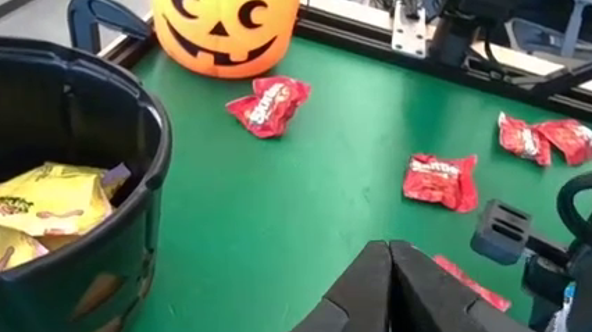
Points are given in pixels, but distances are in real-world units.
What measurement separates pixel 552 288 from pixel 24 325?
297mm

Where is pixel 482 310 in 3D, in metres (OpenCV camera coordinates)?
(0.029, 0.022, 0.066)

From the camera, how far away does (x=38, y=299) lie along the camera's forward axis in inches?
7.56

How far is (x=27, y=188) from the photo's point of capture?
0.945 feet

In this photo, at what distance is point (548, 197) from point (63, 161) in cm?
46.3

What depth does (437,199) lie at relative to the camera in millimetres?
431

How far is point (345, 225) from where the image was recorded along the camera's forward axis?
0.398 meters

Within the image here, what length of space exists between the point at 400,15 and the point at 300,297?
53.3cm

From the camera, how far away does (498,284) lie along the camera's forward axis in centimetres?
37.3

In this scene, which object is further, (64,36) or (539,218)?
(64,36)

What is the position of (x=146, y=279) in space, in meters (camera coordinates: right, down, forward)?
(-0.092, 0.071, 0.289)

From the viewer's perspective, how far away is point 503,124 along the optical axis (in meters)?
0.550

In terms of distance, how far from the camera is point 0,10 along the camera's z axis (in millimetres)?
2245

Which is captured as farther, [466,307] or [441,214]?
[441,214]

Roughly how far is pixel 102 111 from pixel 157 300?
0.132 metres

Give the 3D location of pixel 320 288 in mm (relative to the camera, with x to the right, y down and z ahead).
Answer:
(20, 95, 347)

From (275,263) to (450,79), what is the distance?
1.347ft

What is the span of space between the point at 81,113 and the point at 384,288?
0.284 metres

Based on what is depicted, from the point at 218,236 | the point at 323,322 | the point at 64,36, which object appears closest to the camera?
the point at 323,322

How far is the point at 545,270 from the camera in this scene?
0.282 meters

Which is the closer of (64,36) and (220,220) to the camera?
(220,220)

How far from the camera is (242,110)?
18.94 inches

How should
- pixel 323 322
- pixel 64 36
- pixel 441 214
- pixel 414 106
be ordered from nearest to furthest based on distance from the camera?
1. pixel 323 322
2. pixel 441 214
3. pixel 414 106
4. pixel 64 36
